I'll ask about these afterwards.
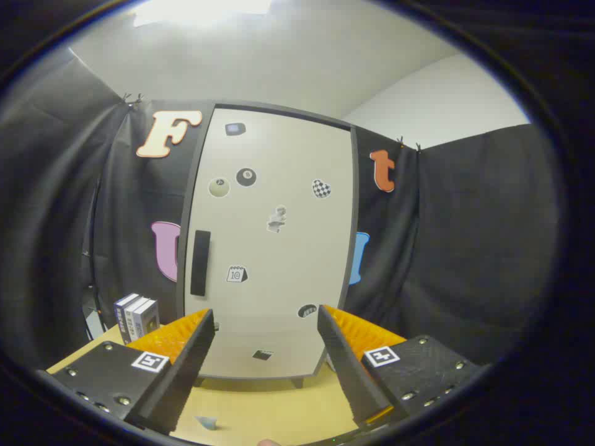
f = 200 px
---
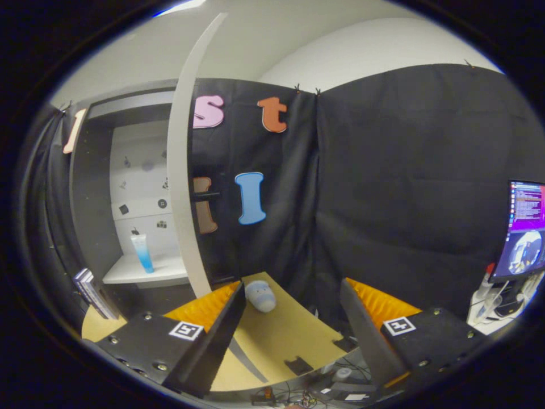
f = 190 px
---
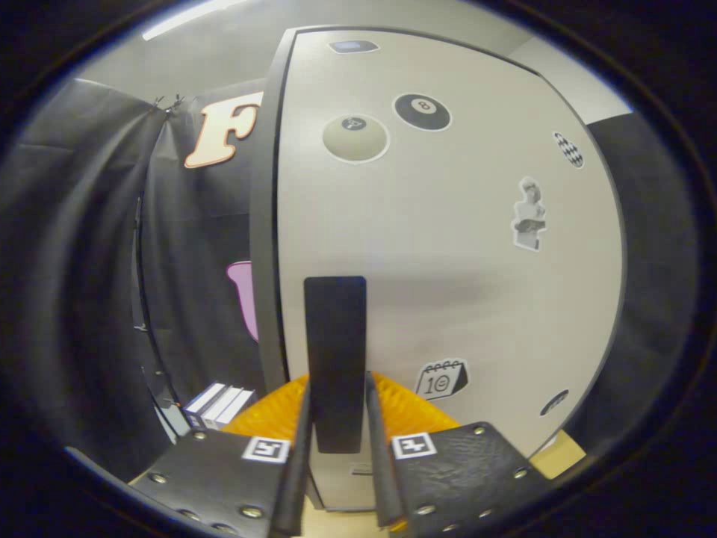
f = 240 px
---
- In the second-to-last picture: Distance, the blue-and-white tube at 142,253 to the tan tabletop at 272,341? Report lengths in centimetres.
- ~56.6 centimetres
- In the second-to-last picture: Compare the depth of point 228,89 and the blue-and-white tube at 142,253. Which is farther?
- point 228,89
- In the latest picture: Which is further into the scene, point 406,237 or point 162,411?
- point 162,411
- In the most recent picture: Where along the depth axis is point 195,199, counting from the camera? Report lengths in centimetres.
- ~57.8 centimetres
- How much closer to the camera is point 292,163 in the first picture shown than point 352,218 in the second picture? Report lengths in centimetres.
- 54.9 centimetres
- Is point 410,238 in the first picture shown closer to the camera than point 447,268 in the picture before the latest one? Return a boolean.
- false
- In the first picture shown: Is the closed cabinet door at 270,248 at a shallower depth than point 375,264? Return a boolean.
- true
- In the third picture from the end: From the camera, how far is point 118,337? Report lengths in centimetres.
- ~47.1 centimetres
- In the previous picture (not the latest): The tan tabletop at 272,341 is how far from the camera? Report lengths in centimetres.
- ~51.1 centimetres
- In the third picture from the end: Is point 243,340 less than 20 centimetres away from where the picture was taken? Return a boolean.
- false
